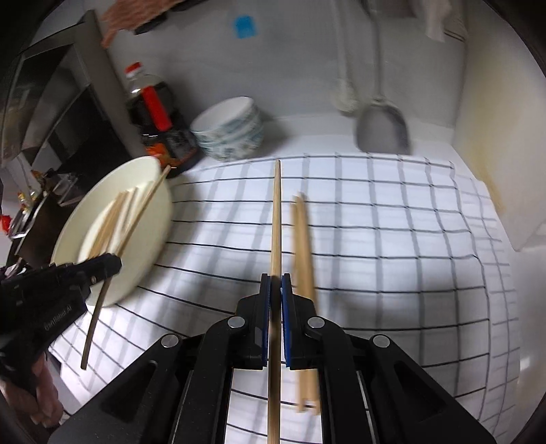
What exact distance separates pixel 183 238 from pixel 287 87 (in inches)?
12.54

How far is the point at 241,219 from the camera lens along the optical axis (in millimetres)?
278

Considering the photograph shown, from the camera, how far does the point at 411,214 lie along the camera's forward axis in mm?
227

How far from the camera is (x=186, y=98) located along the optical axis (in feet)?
1.16

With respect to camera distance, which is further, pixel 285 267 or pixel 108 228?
pixel 108 228

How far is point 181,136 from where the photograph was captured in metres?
0.35

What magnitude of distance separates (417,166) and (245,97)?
30.5cm

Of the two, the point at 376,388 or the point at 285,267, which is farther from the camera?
the point at 285,267

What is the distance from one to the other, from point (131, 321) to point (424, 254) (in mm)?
367

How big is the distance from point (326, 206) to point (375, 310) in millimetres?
143

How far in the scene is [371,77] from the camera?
10.37 inches

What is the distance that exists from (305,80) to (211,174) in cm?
24.1

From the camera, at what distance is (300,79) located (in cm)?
30.3

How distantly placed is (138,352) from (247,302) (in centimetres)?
21.1

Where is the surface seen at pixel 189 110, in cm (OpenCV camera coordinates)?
(-18.4, -26.7, 37.5)

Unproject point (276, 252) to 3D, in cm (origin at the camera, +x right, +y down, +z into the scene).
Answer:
(0.1, 1.3, 13.4)

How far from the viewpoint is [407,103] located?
0.929 ft

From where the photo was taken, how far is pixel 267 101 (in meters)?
0.35

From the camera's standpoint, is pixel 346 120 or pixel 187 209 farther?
pixel 346 120

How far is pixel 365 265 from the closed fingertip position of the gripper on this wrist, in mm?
121

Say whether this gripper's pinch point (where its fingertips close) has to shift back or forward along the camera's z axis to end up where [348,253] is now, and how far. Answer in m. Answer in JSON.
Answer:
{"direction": "forward", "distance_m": 0.089}

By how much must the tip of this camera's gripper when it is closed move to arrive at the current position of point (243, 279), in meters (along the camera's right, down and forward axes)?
(-0.036, 0.015, 0.097)

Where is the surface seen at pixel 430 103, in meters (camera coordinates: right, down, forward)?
(0.303, -0.249, 0.263)

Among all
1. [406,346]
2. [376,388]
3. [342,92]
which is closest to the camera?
[376,388]

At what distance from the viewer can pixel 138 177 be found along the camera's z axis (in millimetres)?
353

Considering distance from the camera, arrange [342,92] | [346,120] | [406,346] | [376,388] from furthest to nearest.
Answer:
[346,120] → [342,92] → [406,346] → [376,388]

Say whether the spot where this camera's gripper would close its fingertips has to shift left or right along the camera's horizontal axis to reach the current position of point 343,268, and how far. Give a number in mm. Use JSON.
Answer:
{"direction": "right", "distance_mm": 71}
